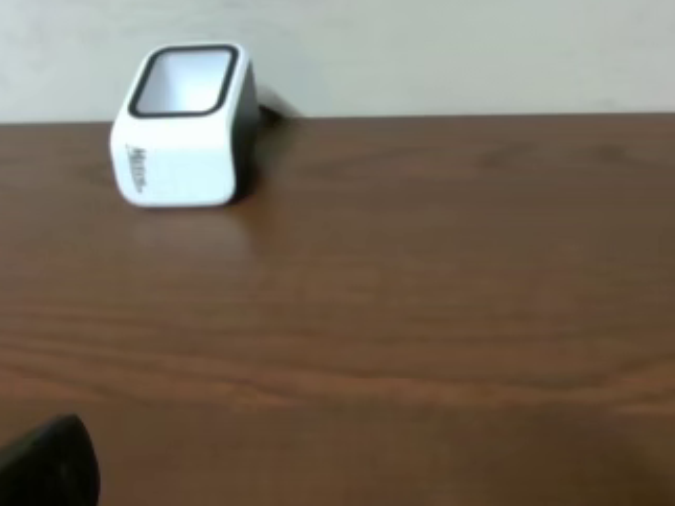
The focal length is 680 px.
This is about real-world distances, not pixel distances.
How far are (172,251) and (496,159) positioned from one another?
251 millimetres

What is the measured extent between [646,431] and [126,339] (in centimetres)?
27.6

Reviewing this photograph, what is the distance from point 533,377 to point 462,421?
4.5 cm

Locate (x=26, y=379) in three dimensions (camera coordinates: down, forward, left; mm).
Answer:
(65, 378, 160)

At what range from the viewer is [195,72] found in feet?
1.714

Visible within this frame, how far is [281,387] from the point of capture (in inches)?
13.71

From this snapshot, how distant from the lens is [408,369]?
0.347 m

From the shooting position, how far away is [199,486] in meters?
0.306

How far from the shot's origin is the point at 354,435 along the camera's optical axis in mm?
316

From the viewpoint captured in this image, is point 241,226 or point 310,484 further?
point 241,226

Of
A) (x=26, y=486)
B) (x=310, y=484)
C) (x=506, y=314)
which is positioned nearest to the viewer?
(x=26, y=486)

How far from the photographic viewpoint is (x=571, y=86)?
1.853ft

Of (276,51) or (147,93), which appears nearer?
(147,93)

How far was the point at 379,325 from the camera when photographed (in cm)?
37.8

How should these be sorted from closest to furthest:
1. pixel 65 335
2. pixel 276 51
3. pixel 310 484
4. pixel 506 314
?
pixel 310 484 < pixel 506 314 < pixel 65 335 < pixel 276 51

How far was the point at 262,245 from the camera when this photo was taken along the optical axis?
460mm

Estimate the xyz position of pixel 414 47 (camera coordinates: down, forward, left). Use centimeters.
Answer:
(-17.8, 57.4, -6.8)

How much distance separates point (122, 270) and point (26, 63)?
12.39 inches

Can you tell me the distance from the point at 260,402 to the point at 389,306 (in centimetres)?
9.3

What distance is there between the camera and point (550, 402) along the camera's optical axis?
1.033ft

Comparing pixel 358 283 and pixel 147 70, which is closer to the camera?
pixel 358 283

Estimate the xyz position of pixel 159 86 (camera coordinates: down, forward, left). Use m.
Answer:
(-0.124, 0.518, 0.130)

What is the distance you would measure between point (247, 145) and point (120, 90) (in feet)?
0.630
